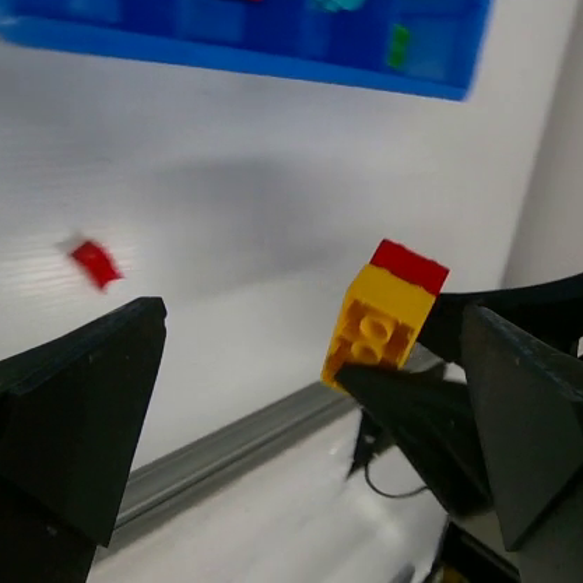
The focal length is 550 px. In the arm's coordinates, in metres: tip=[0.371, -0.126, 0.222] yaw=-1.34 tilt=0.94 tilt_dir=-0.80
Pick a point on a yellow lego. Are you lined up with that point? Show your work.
Yellow lego: pixel (385, 309)
Going straight down, the gripper lands at: (3, 163)
Offset right in the picture ~ 0.059 m
Offset up in the picture ~ -0.032 m
Picture right, in the arm's axes = (cos(yaw), sin(yaw)) = (cos(-1.34), sin(-1.34)) = (0.229, -0.973)
Picture up, in the arm's axes = (-sin(yaw), cos(yaw)) = (0.973, 0.229)
Move = offset right * picture right + offset up * picture up = 0.059 * (0.229, -0.973) + (-0.032) * (0.973, 0.229) = (-0.018, -0.065) m
Goal = tip + move = (0.371, -0.126) + (-0.018, -0.065) = (0.353, -0.191) m
Length of the move = sqrt((-0.018)**2 + (-0.065)**2) = 0.067 m
Lined up (within 0.02 m)? 0.067 >= 0.02, so no
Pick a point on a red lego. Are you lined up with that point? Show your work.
Red lego: pixel (410, 267)
Going straight down, the gripper lands at: (3, 163)
Offset right in the picture ~ 0.085 m
Offset up in the picture ~ -0.027 m
Picture right, in the arm's axes = (cos(yaw), sin(yaw)) = (cos(-1.34), sin(-1.34)) = (0.229, -0.973)
Picture up, in the arm's axes = (-sin(yaw), cos(yaw)) = (0.973, 0.229)
Move = offset right * picture right + offset up * picture up = 0.085 * (0.229, -0.973) + (-0.027) * (0.973, 0.229) = (-0.007, -0.089) m
Goal = tip + move = (0.371, -0.126) + (-0.007, -0.089) = (0.364, -0.215) m
Length of the move = sqrt((-0.007)**2 + (-0.089)**2) = 0.089 m
Lined up (within 0.02 m)? 0.089 >= 0.02, so no
